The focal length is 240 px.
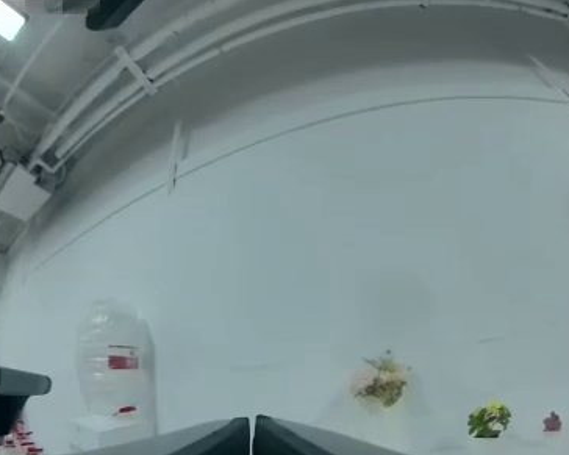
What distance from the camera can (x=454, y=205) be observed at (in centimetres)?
83.6

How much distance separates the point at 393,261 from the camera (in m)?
0.793

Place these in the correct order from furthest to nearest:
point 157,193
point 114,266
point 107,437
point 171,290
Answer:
point 157,193 → point 114,266 → point 171,290 → point 107,437

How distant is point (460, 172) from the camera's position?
89.9 cm

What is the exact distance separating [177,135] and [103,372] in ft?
5.130

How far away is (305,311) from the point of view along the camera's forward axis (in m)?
0.786

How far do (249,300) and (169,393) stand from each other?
0.545 meters

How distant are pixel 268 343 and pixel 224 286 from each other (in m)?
0.307

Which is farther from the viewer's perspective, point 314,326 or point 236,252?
point 236,252

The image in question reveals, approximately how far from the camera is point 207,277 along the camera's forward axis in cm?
98.1

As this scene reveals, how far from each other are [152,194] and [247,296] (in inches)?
40.45

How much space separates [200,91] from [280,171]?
1422 millimetres

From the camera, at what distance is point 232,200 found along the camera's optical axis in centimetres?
115.8

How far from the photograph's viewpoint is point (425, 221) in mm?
835

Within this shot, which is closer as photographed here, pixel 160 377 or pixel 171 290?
pixel 160 377

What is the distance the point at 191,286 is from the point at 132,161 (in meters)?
1.446

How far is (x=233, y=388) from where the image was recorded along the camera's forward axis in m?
0.702

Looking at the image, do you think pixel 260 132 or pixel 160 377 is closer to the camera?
pixel 160 377

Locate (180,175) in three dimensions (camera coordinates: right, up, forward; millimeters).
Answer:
(-628, 343, 1413)

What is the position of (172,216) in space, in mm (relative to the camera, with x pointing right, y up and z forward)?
(-617, 84, 1255)

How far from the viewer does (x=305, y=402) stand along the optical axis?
24.54 inches

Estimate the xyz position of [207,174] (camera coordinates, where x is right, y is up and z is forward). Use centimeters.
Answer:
(-42.8, 31.4, 132.6)

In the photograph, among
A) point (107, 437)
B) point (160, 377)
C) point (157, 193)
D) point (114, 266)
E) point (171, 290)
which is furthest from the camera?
point (157, 193)
